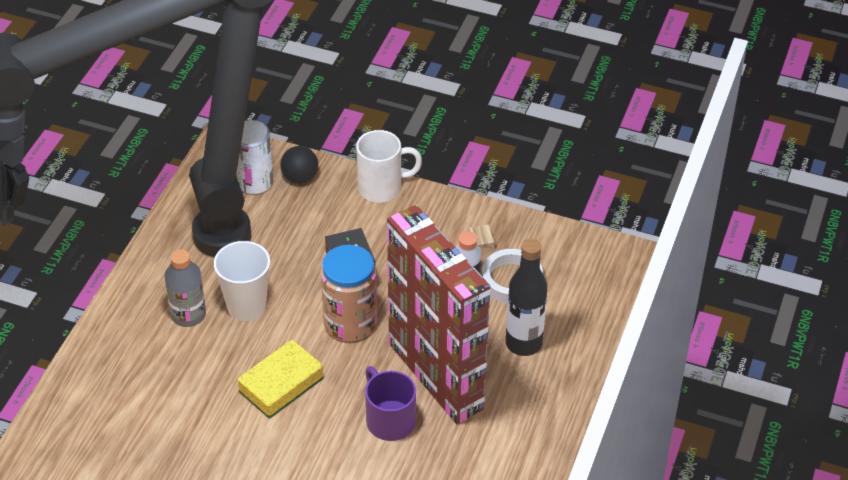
what depth is the mug near (390, 404) at
Report lengths in metres. Digits only. Answer: 2.68
how far away is the point at (534, 288) from the camera in this shot
Report lengths in metres. Digits only. Answer: 2.65
Which of these is closer to the viewer: the point at (109, 65) or the block near (483, 237)? Answer: block near (483, 237)
Is the bottle near (185, 290) less than 6 meters from the camera? Answer: yes
Does the cup near (243, 278) lie beyond 1.3 meters of the camera? Answer: yes
